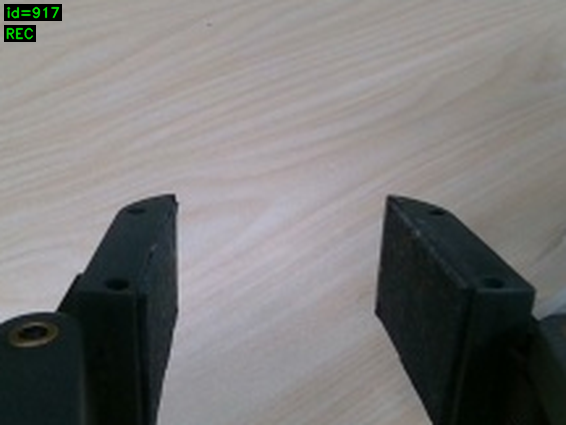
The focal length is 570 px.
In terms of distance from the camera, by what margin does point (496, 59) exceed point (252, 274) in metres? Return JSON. {"result_m": 0.13}
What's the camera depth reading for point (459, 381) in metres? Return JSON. {"result_m": 0.09}
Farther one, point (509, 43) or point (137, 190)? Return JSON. {"result": "point (509, 43)"}
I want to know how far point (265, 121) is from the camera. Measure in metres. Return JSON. {"result_m": 0.29}
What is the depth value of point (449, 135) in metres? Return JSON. {"result_m": 0.31}
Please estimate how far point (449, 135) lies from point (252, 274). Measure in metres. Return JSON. {"result_m": 0.14}
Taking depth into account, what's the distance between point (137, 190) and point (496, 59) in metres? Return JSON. {"result_m": 0.24}
